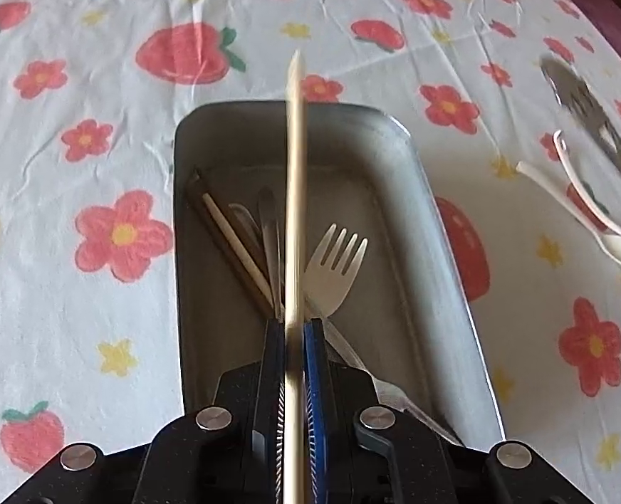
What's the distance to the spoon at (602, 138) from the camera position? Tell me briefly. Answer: The distance from the camera to the spoon at (602, 138) is 37.5 cm.
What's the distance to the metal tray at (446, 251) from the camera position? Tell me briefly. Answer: The distance from the camera to the metal tray at (446, 251) is 19.5 cm.
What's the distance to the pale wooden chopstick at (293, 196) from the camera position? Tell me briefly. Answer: The distance from the camera to the pale wooden chopstick at (293, 196) is 14.4 cm.
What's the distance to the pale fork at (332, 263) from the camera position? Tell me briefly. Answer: The distance from the camera to the pale fork at (332, 263) is 22.3 cm.
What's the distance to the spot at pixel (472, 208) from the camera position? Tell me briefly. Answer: The distance from the camera to the spot at pixel (472, 208) is 28.4 cm.
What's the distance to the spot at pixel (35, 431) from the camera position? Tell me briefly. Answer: The distance from the camera to the spot at pixel (35, 431) is 16.5 cm.
